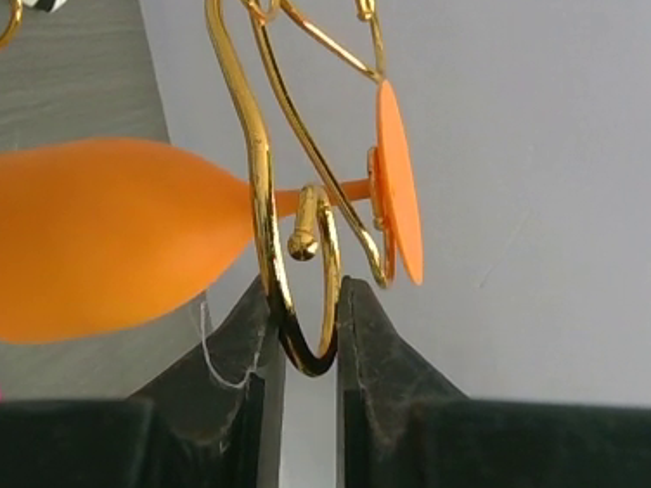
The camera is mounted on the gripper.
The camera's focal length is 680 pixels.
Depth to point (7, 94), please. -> 52.3 cm, roughly.
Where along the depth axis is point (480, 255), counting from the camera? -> About 76.0 cm from the camera.
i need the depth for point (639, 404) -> 76.5 cm.
